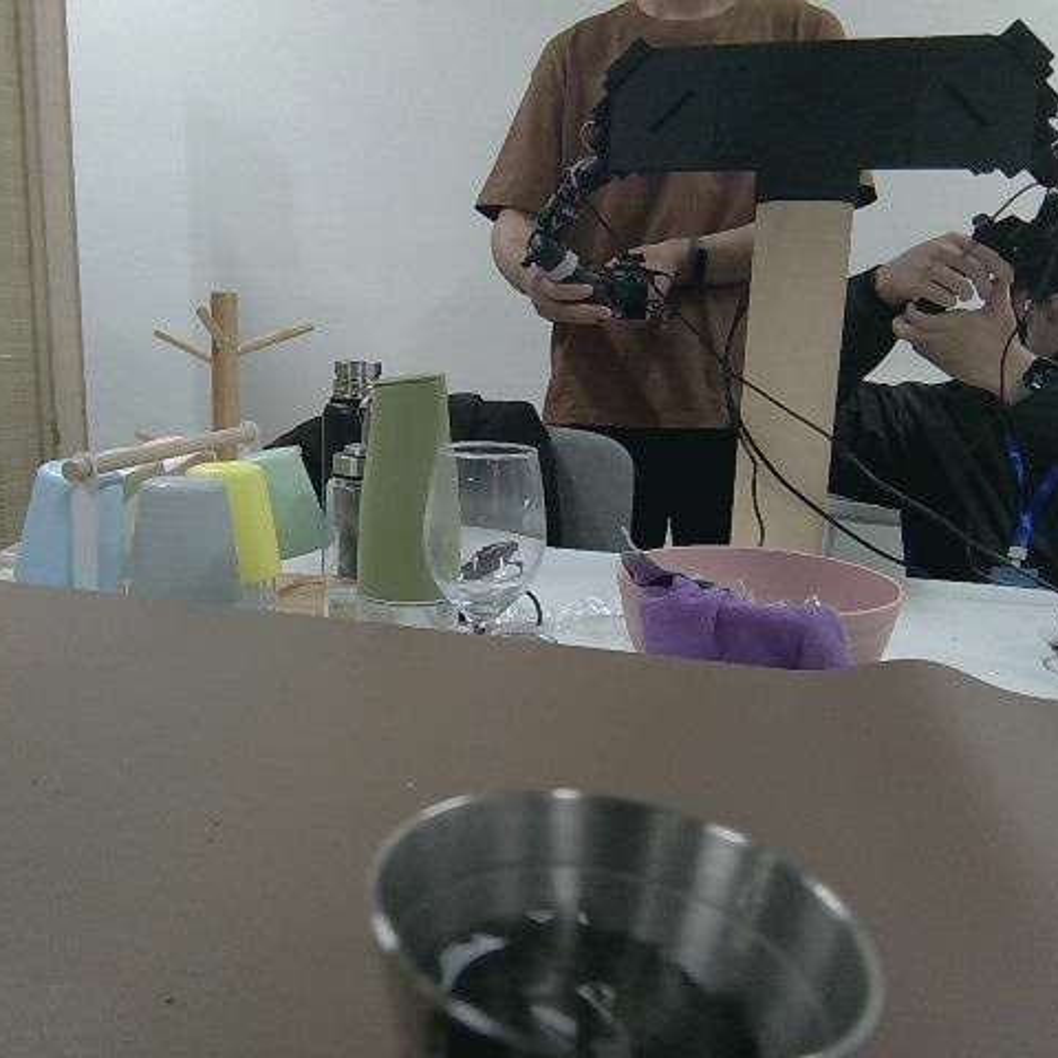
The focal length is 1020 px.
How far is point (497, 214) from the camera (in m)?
1.572
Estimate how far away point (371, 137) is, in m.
2.438
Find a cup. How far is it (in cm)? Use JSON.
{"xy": [184, 534], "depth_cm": 67.3}
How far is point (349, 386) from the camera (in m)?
1.027
